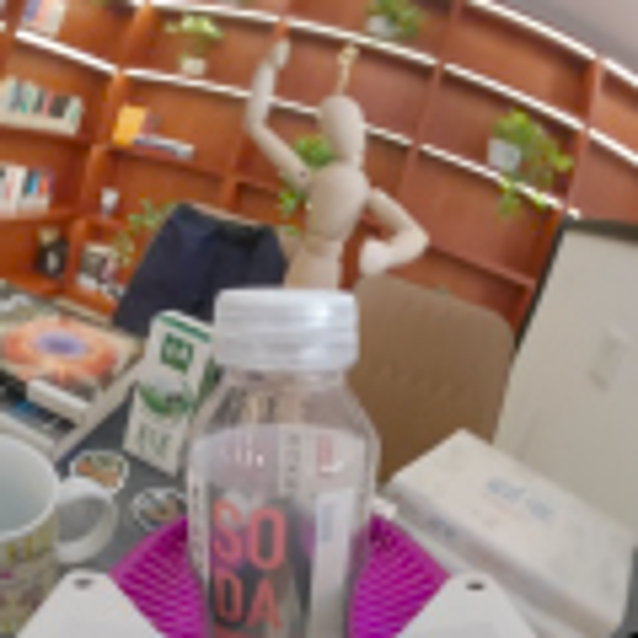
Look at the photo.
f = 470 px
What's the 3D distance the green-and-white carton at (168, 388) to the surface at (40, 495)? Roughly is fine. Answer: Roughly 16 centimetres in a straight line.
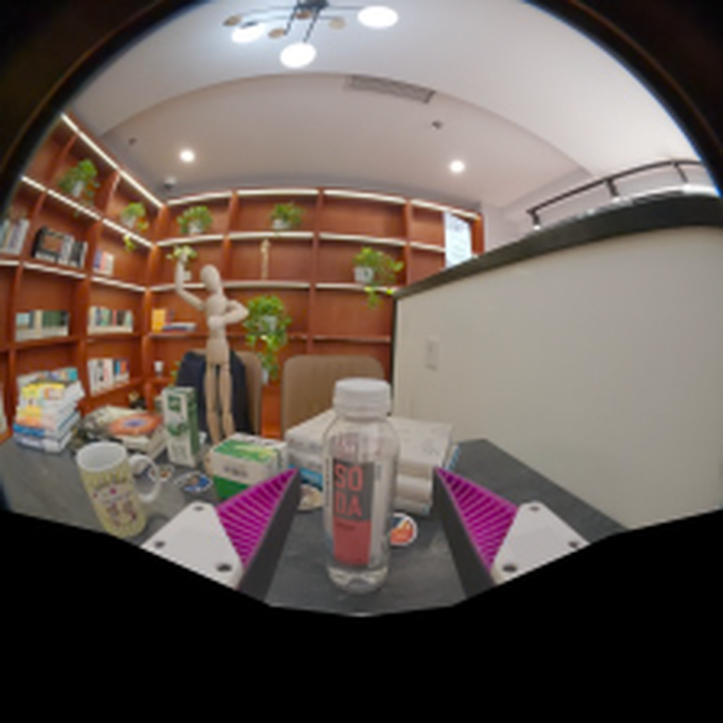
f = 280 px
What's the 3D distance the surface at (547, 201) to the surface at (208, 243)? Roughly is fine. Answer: Roughly 305 centimetres in a straight line.
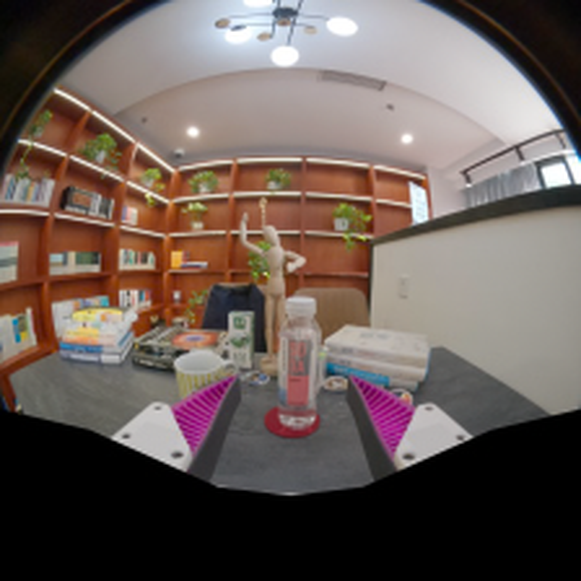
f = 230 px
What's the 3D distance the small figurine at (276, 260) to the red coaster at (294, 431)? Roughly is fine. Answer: Roughly 33 centimetres in a straight line.
